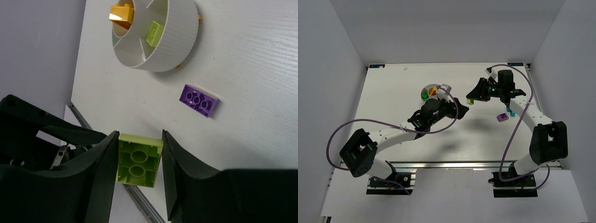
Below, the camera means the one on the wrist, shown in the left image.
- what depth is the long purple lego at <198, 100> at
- 30.7 centimeters
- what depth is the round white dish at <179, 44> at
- 28.2 centimeters
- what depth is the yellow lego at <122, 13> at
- 25.4 centimeters
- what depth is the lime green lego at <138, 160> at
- 14.0 centimeters
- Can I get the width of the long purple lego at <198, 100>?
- 3.3 centimeters
